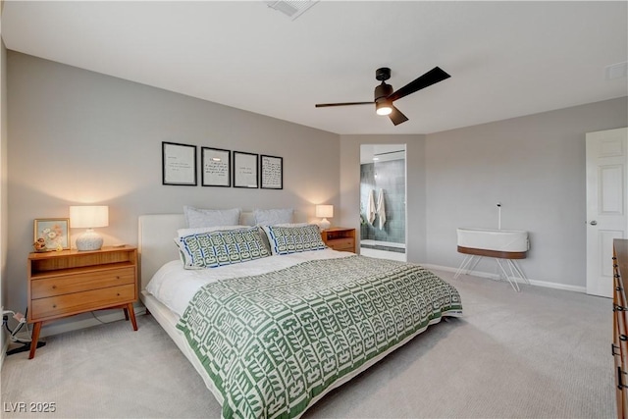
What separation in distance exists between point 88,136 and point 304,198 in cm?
278

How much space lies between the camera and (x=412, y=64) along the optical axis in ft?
8.45

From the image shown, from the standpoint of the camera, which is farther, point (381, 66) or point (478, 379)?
point (381, 66)

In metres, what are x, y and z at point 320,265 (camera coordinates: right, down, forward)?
(0.06, 0.52, 2.60)

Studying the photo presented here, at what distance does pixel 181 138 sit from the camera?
3.26 meters

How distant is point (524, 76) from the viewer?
2.83 m

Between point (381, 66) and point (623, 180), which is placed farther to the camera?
point (623, 180)

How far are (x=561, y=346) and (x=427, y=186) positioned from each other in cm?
335

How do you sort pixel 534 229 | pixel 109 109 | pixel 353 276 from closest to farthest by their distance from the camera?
1. pixel 353 276
2. pixel 109 109
3. pixel 534 229

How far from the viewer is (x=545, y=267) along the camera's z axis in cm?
400

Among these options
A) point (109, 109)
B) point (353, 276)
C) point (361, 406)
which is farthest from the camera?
point (109, 109)

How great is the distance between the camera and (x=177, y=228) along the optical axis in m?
3.14

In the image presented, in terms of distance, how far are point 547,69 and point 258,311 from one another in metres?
3.39

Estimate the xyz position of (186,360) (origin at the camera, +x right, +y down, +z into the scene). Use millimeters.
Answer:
(-947, 1126, 2086)

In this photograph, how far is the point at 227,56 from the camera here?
2.46m

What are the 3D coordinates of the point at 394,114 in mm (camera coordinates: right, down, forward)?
(801, -942, 2770)

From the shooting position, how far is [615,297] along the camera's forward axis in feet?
5.59

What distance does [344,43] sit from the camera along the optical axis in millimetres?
2258

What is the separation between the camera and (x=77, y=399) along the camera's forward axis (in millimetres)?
1672

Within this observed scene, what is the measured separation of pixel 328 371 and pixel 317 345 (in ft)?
0.51

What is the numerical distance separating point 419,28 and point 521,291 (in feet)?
11.7

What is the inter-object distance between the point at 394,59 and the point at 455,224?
11.0ft

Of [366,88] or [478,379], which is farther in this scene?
[366,88]
